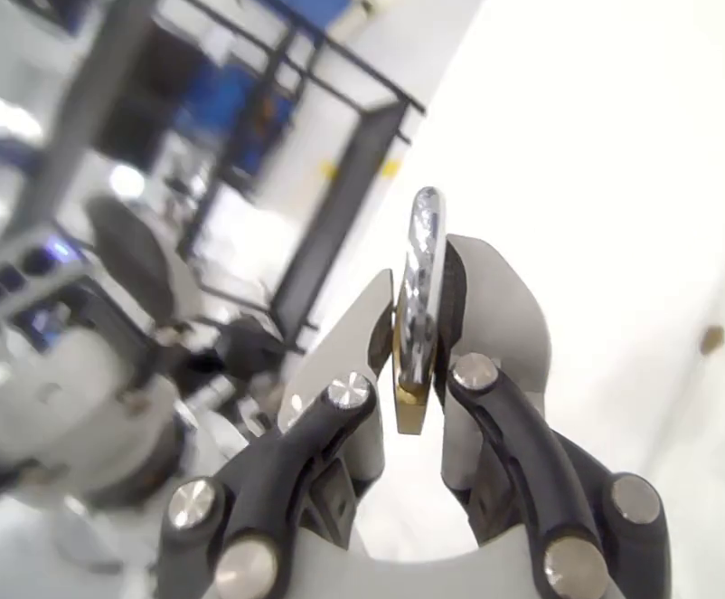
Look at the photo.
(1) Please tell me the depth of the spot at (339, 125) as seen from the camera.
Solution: It's about 3.209 meters away.
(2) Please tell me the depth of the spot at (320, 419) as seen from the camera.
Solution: It's about 0.085 meters away.
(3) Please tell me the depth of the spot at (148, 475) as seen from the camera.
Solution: It's about 0.231 meters away.
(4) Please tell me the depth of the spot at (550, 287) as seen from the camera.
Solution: It's about 0.270 meters away.
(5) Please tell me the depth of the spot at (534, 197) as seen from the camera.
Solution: It's about 0.310 meters away.
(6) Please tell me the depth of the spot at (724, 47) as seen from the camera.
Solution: It's about 0.209 meters away.
